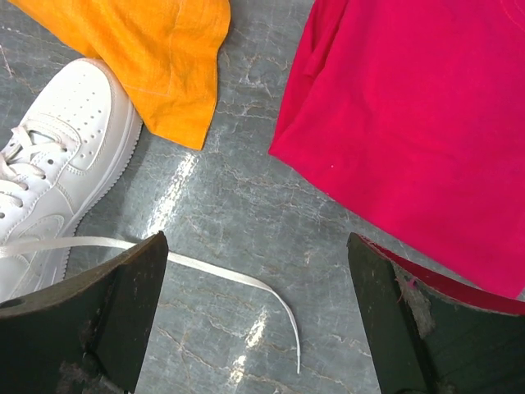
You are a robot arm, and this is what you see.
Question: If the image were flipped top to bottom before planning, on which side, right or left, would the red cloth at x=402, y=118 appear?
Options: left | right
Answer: right

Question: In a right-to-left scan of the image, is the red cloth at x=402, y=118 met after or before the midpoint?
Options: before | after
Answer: before

